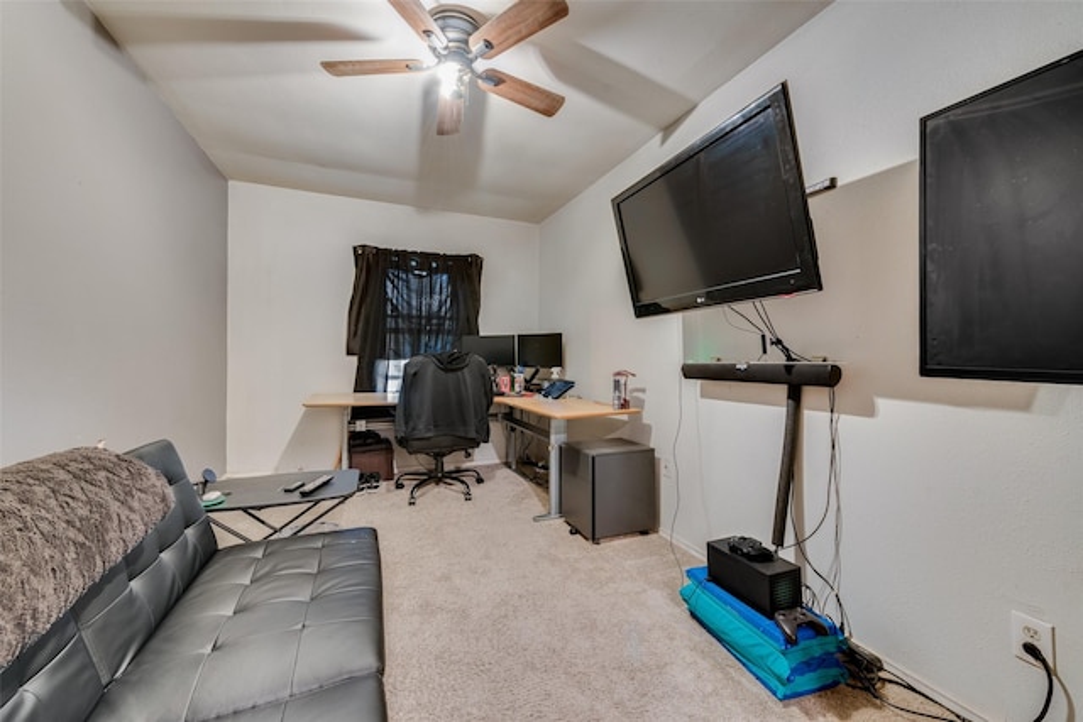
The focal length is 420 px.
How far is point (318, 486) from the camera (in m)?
2.059
